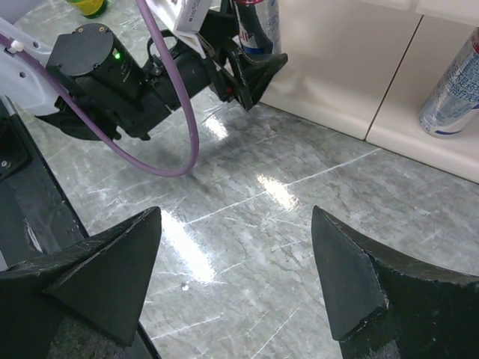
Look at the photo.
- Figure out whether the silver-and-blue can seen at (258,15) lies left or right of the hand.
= right
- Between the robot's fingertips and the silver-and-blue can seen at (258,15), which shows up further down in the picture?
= the robot's fingertips
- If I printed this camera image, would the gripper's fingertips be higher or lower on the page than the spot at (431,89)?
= lower
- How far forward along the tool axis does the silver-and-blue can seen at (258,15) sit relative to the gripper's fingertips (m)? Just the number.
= 0.260
